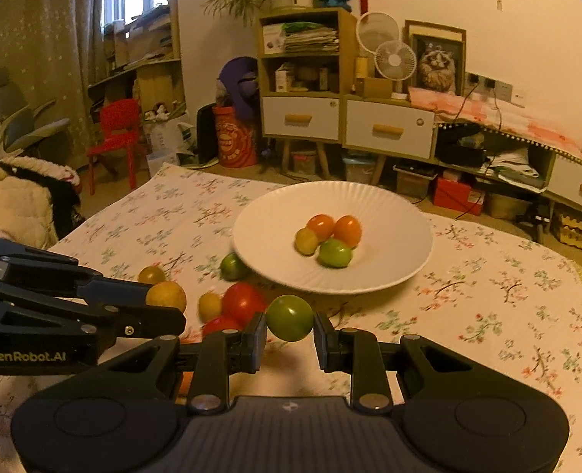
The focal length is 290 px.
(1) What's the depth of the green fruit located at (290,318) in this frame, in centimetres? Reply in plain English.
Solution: The photo places the green fruit located at (290,318) at a depth of 14.2cm.
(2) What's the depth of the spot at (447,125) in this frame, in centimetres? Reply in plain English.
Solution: The photo places the spot at (447,125) at a depth of 91.2cm.
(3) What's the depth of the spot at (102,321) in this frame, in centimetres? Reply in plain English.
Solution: The photo places the spot at (102,321) at a depth of 9.3cm.
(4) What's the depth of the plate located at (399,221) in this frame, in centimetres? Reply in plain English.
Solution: The photo places the plate located at (399,221) at a depth of 31.4cm.
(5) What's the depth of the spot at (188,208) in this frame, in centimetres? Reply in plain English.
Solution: The photo places the spot at (188,208) at a depth of 42.0cm.
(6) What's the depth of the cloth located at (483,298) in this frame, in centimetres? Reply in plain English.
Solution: The photo places the cloth located at (483,298) at a depth of 23.7cm.
